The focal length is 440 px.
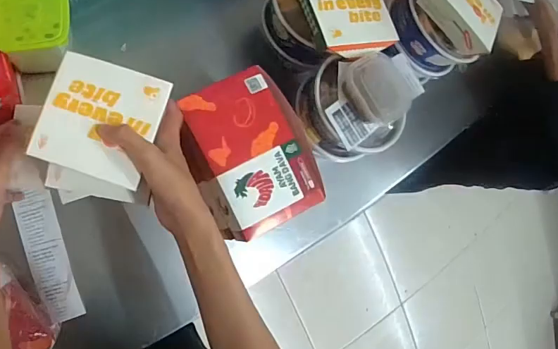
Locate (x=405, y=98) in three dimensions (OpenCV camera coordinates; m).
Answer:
(0.162, -0.093, 0.522)

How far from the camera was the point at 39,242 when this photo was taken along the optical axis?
49.4 centimetres

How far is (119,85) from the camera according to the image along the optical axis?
1.248 ft

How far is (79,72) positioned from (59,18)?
143 millimetres

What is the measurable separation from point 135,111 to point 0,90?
0.742 ft

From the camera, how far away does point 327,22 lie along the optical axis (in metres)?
0.486

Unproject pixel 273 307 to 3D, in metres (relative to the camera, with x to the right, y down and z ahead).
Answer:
(-0.006, 0.436, 1.410)

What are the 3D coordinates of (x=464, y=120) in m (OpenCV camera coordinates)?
(0.356, -0.105, 0.760)

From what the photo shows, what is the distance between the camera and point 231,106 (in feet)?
1.597

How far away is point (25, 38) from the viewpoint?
0.430 meters

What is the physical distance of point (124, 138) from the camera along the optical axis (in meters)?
0.367

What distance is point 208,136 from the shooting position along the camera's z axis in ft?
1.564

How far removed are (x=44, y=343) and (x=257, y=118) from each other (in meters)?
0.369

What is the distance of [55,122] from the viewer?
35.5 cm

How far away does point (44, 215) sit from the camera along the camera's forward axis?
501 millimetres
